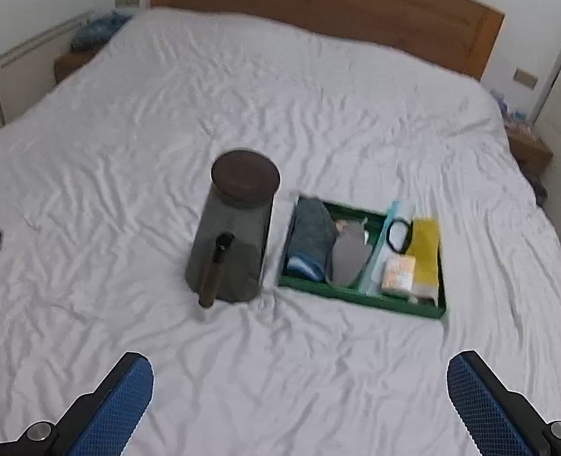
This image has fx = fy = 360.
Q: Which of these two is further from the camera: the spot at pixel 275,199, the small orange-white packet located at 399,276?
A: I think the spot at pixel 275,199.
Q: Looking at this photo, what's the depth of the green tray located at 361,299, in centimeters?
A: It's about 54.2 centimeters away.
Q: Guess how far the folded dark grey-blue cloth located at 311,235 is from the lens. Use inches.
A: The folded dark grey-blue cloth located at 311,235 sits about 23.3 inches away.
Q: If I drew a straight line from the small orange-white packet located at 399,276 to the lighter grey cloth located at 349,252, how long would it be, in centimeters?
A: Estimated: 8.9 centimeters.
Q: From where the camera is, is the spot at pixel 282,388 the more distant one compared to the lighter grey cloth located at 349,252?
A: No.
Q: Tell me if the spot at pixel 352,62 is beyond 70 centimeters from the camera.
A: Yes.
